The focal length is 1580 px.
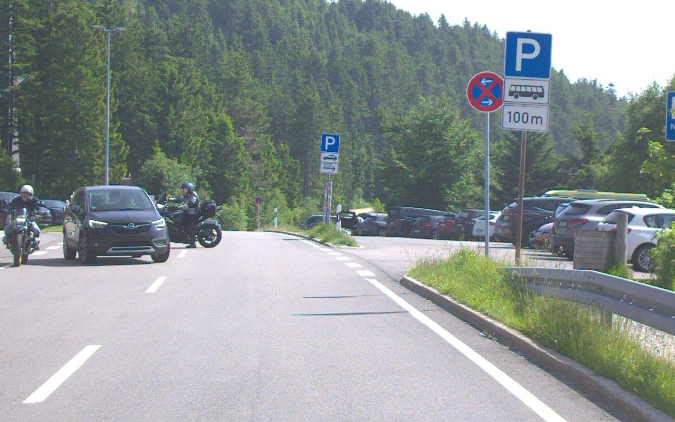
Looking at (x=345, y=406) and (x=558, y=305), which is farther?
(x=558, y=305)

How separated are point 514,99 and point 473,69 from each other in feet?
2.46

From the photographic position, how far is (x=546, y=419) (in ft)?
34.5

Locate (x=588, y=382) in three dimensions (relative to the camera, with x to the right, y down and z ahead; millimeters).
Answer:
(1893, 1284, 11932)

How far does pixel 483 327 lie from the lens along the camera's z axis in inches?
680

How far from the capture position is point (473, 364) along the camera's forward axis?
13699 mm

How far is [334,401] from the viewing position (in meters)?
11.3

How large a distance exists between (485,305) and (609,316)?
452 cm

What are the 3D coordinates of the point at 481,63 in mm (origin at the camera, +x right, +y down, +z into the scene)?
(2089, -2129, 22974)

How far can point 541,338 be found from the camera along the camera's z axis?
14.8m

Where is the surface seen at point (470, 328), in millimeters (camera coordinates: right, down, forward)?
(1451, 1265, 17243)

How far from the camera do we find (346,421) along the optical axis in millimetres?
10266

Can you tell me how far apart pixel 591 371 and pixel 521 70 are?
8.55m

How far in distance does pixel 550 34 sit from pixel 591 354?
26.8 ft

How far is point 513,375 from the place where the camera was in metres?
12.9

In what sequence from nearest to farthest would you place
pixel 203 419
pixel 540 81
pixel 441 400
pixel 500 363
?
pixel 203 419
pixel 441 400
pixel 500 363
pixel 540 81

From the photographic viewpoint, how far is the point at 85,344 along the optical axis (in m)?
15.4

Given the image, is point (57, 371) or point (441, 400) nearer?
point (441, 400)

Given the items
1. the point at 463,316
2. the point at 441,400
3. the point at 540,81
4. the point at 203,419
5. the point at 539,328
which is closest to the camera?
the point at 203,419

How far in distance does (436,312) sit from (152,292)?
208 inches

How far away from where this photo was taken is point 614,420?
10447 millimetres

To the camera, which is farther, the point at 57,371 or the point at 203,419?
the point at 57,371

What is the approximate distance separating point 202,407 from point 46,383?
1815 millimetres
